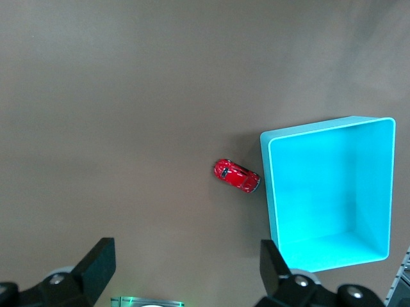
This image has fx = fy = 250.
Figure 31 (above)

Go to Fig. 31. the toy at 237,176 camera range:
54.7 centimeters
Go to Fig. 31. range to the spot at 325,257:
57.3 centimeters
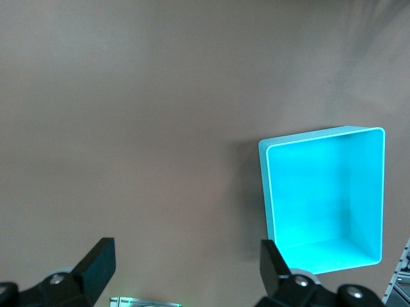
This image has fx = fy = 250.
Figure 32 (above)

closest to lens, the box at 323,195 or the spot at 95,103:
the spot at 95,103
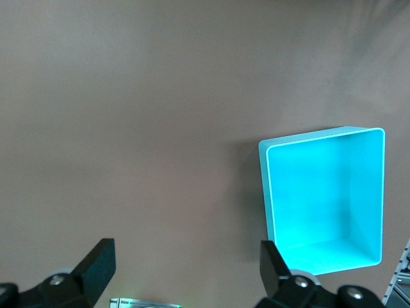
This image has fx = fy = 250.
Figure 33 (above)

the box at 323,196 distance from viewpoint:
62.7 centimeters
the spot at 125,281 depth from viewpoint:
66.0 centimeters
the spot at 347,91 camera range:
56.5 centimeters
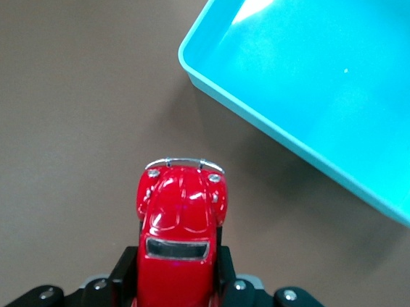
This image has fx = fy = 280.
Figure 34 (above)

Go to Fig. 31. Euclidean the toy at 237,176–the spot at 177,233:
21.6 centimeters
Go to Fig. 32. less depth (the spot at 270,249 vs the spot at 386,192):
the spot at 270,249
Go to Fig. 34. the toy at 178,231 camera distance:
12.4 centimeters
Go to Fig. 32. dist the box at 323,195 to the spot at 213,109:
35.8 centimeters
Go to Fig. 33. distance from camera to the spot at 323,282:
69.6 centimeters
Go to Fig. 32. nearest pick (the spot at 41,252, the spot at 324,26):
the spot at 324,26
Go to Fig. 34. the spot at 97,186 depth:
32.3 centimeters
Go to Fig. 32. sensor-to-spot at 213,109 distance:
55.9 centimeters
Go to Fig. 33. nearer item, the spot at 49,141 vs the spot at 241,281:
the spot at 49,141
